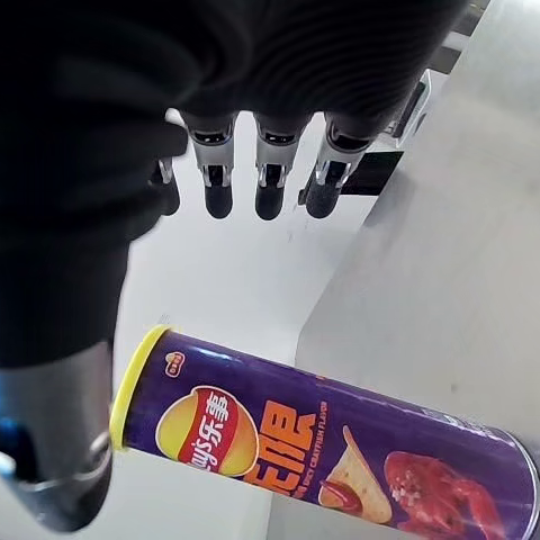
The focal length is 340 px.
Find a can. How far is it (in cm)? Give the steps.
Pixel: (321, 441)
Edges: (123, 382), (539, 503)
Size in pixels = sqrt((539 - 123)**2 + (503 - 382)**2) = 433 px
Real size ~ 18.3 cm
Depth = focal length * real size / size in pixels = 340 * 18.3 / 433 = 14.4 cm
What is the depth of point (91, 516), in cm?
8.6
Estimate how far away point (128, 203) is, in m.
0.055
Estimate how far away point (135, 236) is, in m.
0.060
